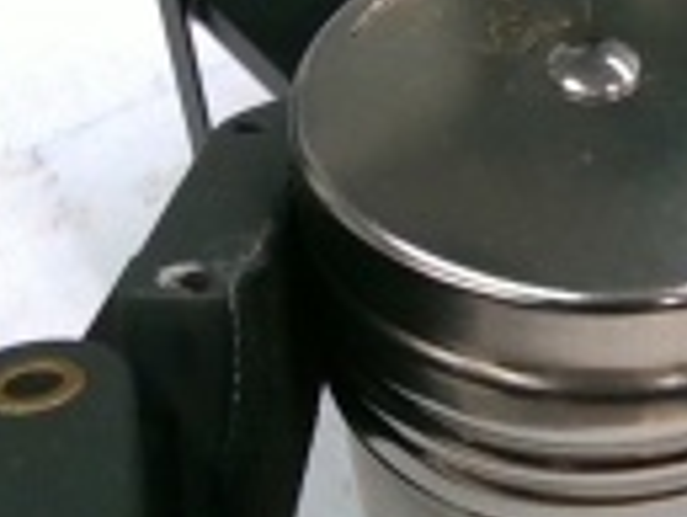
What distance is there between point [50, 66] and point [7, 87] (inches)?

Roughly 0.8 in

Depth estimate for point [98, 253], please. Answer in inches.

Roughly 17.3 in

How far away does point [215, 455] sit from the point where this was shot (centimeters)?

Roughly 7.3 cm

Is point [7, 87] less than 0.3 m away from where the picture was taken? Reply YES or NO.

NO

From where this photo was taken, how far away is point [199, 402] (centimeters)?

Roughly 7.1 cm

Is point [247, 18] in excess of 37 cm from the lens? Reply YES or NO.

NO

